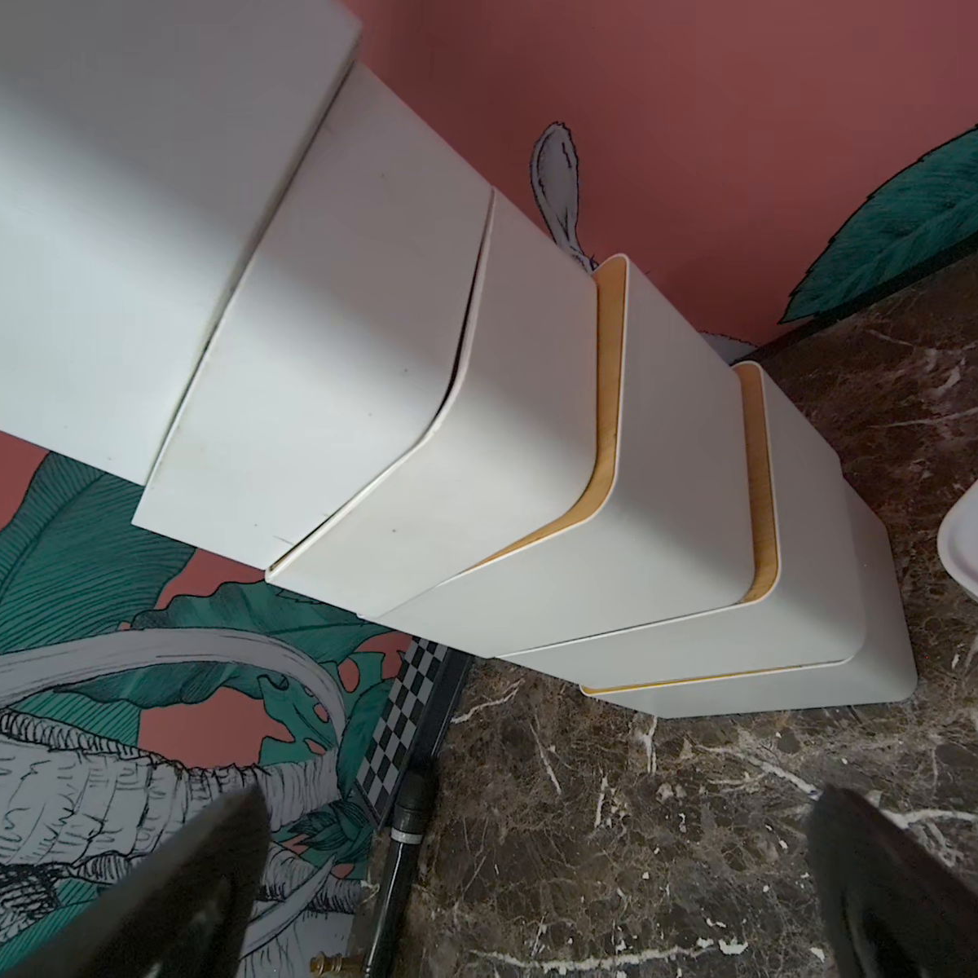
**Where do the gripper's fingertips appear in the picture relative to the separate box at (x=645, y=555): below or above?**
below

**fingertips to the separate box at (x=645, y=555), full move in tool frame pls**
right 42 mm / down 23 mm / forward 118 mm

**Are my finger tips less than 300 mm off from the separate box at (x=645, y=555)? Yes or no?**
yes

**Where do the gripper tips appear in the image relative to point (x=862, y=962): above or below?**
above

